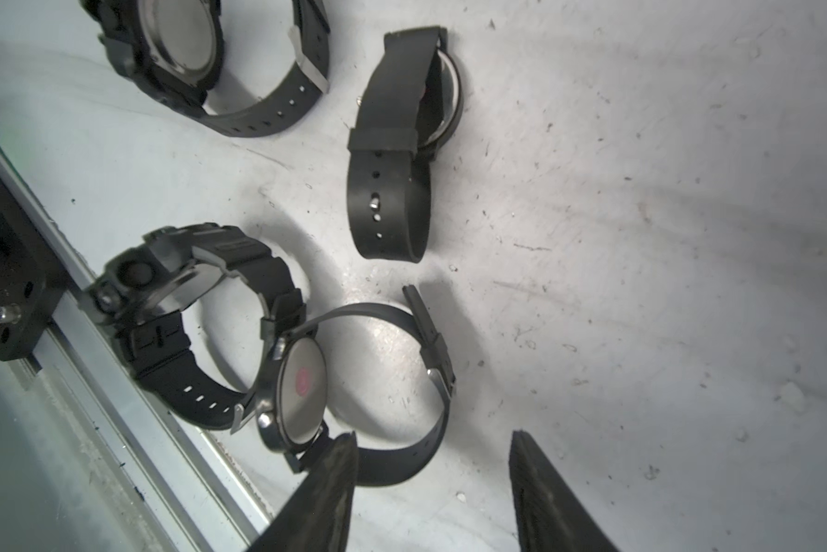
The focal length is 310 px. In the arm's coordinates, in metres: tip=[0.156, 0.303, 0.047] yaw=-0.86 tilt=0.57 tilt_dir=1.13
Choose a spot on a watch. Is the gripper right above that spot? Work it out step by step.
Watch: pixel (412, 100)
Going straight down, the gripper lands at: (443, 432)
Error right in the picture ≈ -0.007 m
Error up in the picture ≈ 0.102 m
Picture right, in the arm's axes = (cos(yaw), sin(yaw)) = (cos(-0.86), sin(-0.86)) = (0.652, -0.758)
Picture up, in the arm's axes = (-sin(yaw), cos(yaw)) = (0.758, 0.652)
Move = error right × picture right + error up × picture up = -0.007 × (0.652, -0.758) + 0.102 × (0.758, 0.652) = (0.073, 0.072) m
Goal = tip + move = (0.156, 0.303) + (0.073, 0.072) = (0.229, 0.375) m
Distance to move = √(0.073² + 0.072²) = 0.103 m
Lined up (within 0.02 m)? 0.103 ≥ 0.02, so no
